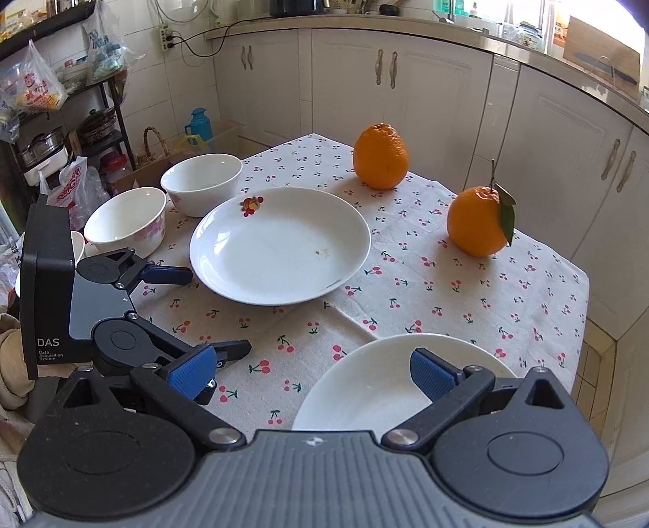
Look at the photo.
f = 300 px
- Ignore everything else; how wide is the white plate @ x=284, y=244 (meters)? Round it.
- Approximately 0.18 metres
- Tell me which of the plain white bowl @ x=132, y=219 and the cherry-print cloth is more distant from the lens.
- The plain white bowl
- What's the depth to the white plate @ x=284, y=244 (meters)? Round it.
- Approximately 0.33 metres
